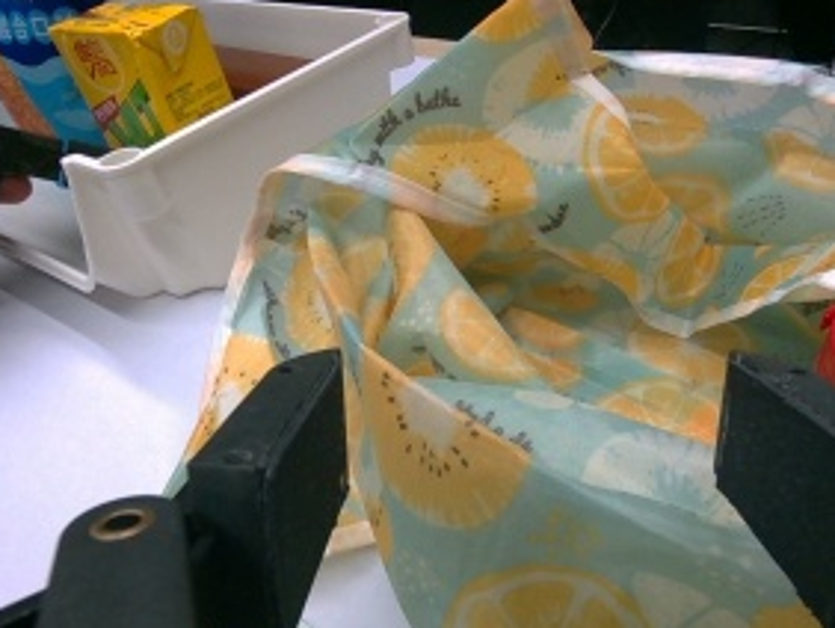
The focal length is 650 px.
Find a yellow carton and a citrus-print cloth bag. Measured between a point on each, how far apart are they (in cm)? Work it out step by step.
Yellow carton: pixel (134, 48), depth ≈ 28.2 cm
Citrus-print cloth bag: pixel (593, 217), depth ≈ 20.1 cm
Difference across the image ≈ 20.9 cm
Depth difference = 28.2 - 20.1 = 8.1 cm
Distance = √(difference across the image² + depth difference²) = √(20.9² + 8.1²) = 22.4 cm
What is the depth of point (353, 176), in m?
0.198
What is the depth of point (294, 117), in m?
0.311
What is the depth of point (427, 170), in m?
0.197
